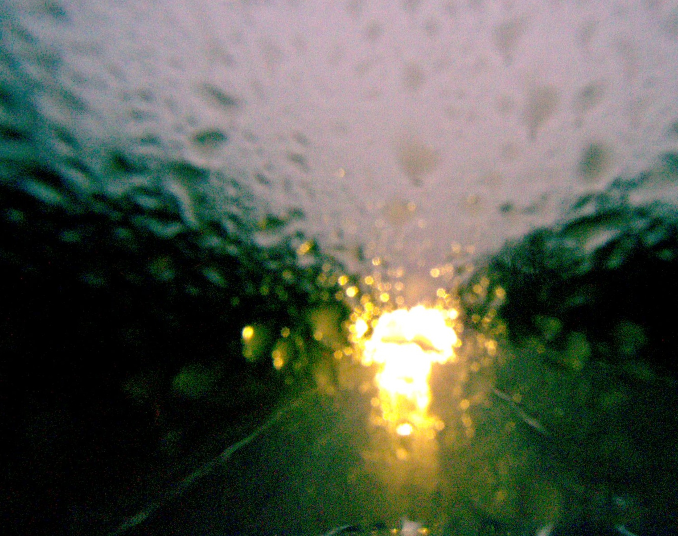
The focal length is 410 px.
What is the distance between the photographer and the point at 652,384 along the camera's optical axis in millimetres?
7766

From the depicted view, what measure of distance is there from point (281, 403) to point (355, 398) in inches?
58.5

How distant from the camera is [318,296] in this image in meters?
32.1

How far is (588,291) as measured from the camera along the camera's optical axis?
2180 centimetres

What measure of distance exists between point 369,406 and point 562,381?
490cm

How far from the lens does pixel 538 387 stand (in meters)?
8.21

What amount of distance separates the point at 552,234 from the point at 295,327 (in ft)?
92.1

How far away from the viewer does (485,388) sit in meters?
8.50

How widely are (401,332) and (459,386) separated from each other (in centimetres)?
1470

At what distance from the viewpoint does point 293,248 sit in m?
64.0

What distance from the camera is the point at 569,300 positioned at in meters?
24.2

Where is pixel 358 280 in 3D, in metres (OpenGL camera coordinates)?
(3.41, -2.31, -67.11)

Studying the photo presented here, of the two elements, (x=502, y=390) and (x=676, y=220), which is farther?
(x=676, y=220)

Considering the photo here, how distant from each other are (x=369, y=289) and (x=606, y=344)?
53.6 meters

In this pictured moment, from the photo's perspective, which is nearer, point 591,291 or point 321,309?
point 591,291

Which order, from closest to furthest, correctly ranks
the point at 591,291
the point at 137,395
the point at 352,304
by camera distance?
the point at 137,395
the point at 591,291
the point at 352,304

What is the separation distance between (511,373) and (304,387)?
5.61 meters

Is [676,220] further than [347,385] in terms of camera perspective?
Yes

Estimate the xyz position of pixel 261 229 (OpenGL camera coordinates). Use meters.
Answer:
(-9.00, 4.38, -52.88)

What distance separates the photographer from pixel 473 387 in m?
8.56

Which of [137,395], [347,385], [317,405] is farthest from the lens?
[137,395]

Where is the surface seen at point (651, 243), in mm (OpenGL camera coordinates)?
(14622, 1265, -17144)

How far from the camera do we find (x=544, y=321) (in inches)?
1180
